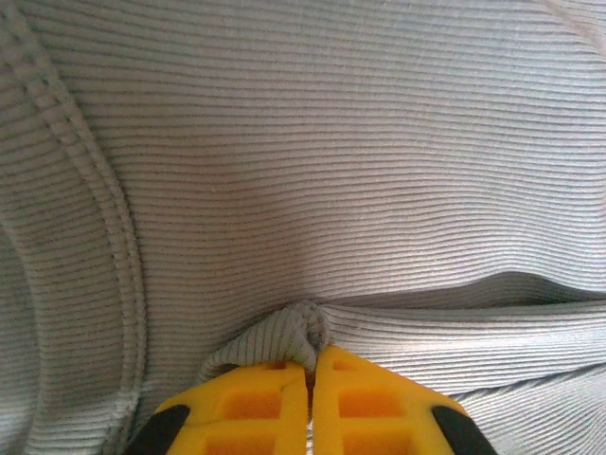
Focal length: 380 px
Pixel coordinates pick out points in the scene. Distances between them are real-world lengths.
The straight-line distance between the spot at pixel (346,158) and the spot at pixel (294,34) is 0.027 m.
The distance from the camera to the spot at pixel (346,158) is 0.084 m.
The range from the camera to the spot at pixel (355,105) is 0.080 m.
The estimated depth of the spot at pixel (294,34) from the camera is 0.072 m.
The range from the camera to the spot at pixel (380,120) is 0.083 m.
